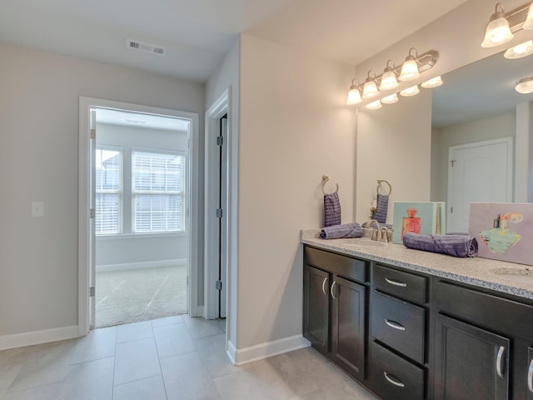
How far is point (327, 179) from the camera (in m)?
2.346
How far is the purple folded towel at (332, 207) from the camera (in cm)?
230.9
